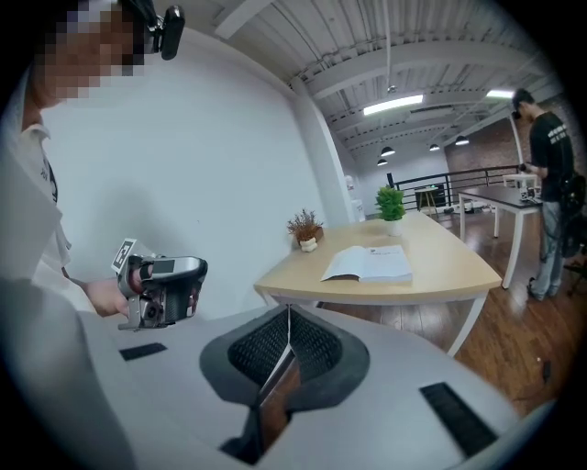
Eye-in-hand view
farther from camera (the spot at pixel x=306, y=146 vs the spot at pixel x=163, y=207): the spot at pixel x=306, y=146
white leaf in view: no
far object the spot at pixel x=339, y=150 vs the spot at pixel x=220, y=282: the spot at pixel x=339, y=150
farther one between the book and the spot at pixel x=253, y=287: the spot at pixel x=253, y=287
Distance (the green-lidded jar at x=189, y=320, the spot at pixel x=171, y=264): not found
